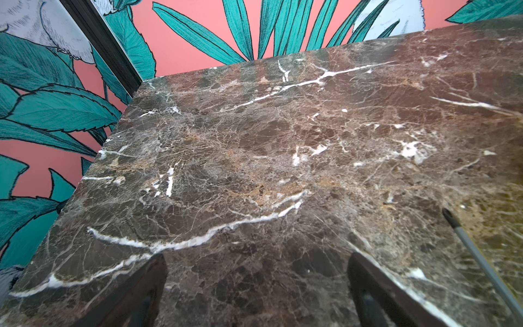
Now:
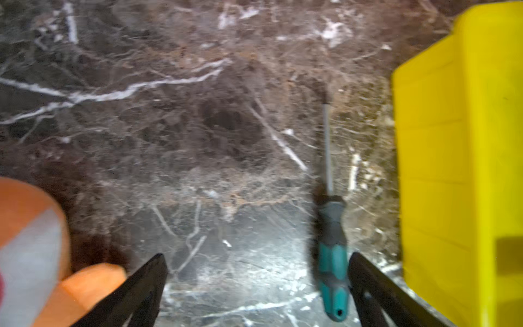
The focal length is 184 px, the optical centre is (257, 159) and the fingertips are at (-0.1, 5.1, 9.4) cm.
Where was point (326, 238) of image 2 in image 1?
out of view
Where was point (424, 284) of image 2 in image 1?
out of view
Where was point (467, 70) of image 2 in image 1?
out of view
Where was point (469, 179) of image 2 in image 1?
out of view
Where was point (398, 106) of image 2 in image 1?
out of view
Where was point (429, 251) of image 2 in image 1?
out of view
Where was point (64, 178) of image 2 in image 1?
out of view
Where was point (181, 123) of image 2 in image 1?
[264, 270]
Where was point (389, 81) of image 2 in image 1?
out of view
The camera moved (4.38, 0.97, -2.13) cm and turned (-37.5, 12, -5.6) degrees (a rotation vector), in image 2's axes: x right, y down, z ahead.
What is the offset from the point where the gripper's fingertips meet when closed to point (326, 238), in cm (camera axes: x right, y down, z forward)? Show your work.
In image 1: out of view, so can't triangulate
Depth by eye ≈ 16.9 cm
Right of the camera ≈ 6.4 cm
Down from the camera ≈ 6.9 cm
Offset = (right, down, depth) − fingertips = (6.4, 6.9, 16.9) − (-0.1, 5.1, 9.4) = (6.5, 1.8, 7.5) cm
Would the fingertips close on that exact spot? no
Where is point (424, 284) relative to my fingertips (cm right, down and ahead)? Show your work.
In image 1: out of view, so can't triangulate
Depth by eye ≈ 16.9 cm
Right of the camera ≈ 15.5 cm
Down from the camera ≈ 10.8 cm
Offset = (right, down, depth) − fingertips = (15.5, 10.8, 16.9) − (-0.1, 5.1, 9.4) = (15.6, 5.7, 7.5) cm
Would the fingertips close on that exact spot? no
